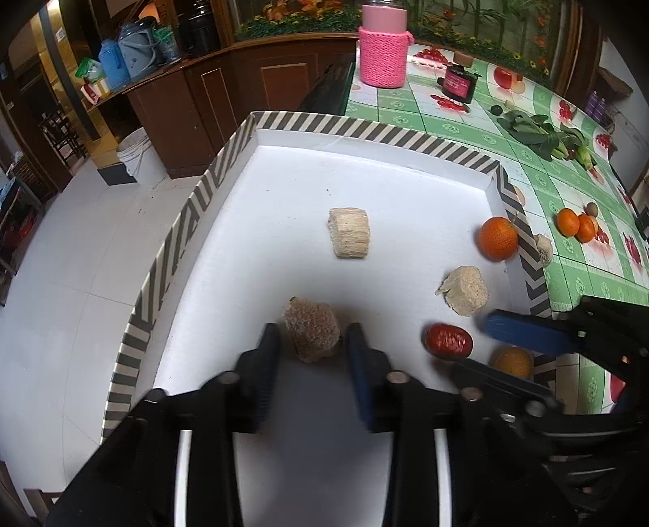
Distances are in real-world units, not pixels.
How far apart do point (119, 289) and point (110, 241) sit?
0.431 metres

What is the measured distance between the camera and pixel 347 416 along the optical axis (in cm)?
10.7

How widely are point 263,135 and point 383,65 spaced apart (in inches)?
9.84

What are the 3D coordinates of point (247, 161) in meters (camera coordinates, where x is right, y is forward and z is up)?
(-0.055, 0.191, 0.086)

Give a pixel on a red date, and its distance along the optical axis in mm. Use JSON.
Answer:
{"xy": [448, 341], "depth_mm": 112}

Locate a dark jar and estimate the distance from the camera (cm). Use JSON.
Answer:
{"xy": [458, 81], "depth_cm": 26.8}

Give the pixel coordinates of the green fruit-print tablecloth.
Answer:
(576, 195)

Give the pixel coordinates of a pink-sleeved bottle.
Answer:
(383, 49)

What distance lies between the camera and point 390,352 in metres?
0.123

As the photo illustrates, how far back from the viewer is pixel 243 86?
1.012m

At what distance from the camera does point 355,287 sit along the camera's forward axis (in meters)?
0.141

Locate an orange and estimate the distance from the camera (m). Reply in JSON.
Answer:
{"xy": [497, 238], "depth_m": 0.134}

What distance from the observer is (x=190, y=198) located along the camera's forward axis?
0.126 m

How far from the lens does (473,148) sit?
0.226 m

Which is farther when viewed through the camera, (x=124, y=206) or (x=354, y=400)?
(x=124, y=206)

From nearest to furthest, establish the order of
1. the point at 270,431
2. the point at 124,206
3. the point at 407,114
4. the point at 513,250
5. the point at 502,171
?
the point at 270,431 < the point at 513,250 < the point at 502,171 < the point at 407,114 < the point at 124,206

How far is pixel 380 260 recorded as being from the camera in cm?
15.0

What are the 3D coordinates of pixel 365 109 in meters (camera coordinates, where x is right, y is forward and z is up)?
(0.066, 0.267, 0.197)

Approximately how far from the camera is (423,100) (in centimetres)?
29.0

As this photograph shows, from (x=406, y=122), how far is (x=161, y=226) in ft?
4.369

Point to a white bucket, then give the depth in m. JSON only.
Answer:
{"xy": [140, 158], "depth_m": 1.203}

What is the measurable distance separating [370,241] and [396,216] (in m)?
0.030

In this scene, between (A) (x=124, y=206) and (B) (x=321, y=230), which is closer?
(B) (x=321, y=230)
